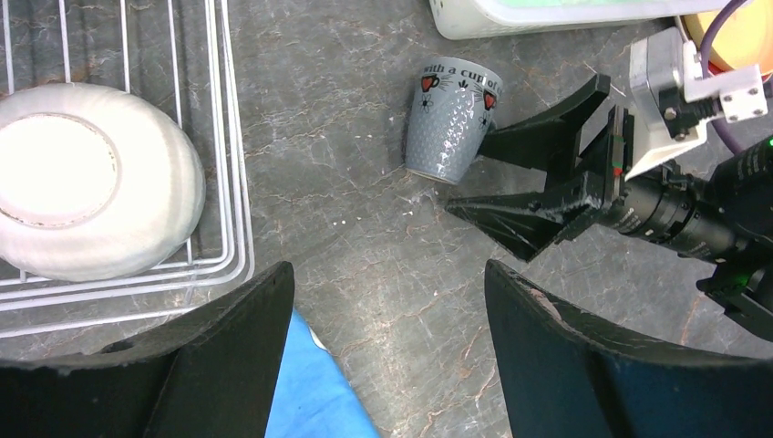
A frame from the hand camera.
Input: To get to the white bowl near (103,175) in this view, which way must the grey printed mug slide, left or right?
a) left
b) right
Output: a) left
Input: Compared with the white bowl near (103,175), is the grey printed mug down or up in the picture?
a) down
b) up
Output: b) up
Input: To reach the white bowl near (103,175), which is stationary, would the grey printed mug move closer to the camera or farther from the camera?
a) closer
b) farther
Output: a) closer
